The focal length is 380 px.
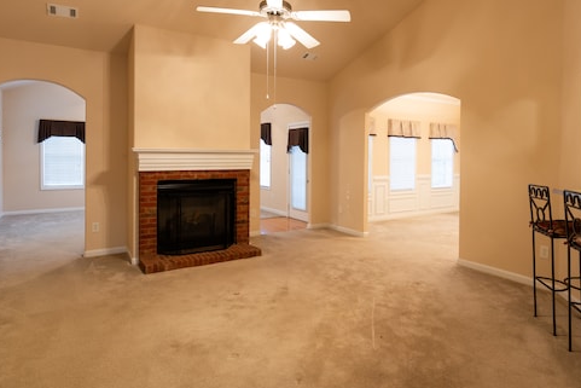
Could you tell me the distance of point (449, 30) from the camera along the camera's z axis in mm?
4489

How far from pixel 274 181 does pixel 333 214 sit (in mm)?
2410

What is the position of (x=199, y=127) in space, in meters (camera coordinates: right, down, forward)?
(-1.16, -0.87, 5.03)

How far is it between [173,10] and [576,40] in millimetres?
4161

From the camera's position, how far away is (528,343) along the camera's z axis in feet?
8.93

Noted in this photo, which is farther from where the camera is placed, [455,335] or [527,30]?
[527,30]

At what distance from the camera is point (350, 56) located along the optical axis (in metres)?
6.00

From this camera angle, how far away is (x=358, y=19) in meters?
5.00

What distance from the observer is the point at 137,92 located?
461 cm

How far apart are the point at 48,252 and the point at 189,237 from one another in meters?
2.09

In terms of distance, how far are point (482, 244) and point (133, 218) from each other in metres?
4.20

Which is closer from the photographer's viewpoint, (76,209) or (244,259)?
(244,259)

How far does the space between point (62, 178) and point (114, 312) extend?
289 inches

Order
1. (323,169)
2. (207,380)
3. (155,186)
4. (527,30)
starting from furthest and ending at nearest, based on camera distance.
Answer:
(323,169) → (155,186) → (527,30) → (207,380)

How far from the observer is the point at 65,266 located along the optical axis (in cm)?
489

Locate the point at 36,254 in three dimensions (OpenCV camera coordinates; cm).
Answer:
(-340, 80, 548)

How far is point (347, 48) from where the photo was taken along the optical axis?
5743 millimetres

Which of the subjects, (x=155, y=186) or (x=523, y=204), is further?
(x=155, y=186)

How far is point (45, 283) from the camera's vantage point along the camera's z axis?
427 cm

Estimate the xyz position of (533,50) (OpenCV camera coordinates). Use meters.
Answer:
(2.52, -1.49, 3.75)

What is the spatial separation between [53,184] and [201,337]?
8.19 m

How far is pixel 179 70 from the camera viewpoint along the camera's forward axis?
4829 mm

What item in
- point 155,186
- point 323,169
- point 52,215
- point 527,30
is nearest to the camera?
point 527,30
